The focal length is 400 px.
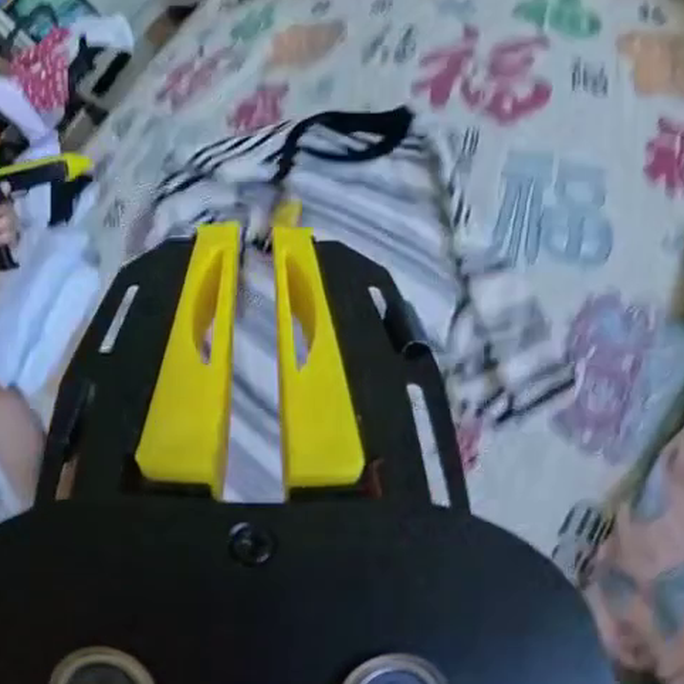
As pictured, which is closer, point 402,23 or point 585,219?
point 585,219

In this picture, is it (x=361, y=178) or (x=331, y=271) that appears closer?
(x=331, y=271)

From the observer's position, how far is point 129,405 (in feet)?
0.220

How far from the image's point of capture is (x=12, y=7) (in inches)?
39.90

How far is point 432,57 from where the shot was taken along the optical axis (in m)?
0.456

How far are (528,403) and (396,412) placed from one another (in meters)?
0.301

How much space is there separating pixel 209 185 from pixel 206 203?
0.033 meters

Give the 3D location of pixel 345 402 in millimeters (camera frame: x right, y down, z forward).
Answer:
(1, 11, 76)

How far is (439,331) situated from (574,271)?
139mm

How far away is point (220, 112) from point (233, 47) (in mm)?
211

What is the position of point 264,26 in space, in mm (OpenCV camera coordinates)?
(-129, -619, 613)

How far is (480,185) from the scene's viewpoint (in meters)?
0.392

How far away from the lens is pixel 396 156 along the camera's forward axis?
16.92 inches

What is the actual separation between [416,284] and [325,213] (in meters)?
0.138

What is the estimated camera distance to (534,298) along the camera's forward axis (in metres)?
0.351

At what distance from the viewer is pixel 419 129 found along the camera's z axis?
0.431 m

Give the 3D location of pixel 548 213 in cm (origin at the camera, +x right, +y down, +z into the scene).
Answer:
(21.0, -11.3, 36.3)

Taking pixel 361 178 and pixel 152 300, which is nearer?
pixel 152 300

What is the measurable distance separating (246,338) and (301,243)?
1.089ft

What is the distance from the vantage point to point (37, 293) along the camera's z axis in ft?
1.507

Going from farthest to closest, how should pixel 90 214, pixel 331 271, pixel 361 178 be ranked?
pixel 90 214 > pixel 361 178 > pixel 331 271

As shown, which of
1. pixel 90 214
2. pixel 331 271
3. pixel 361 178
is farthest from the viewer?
pixel 90 214

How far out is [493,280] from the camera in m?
0.367
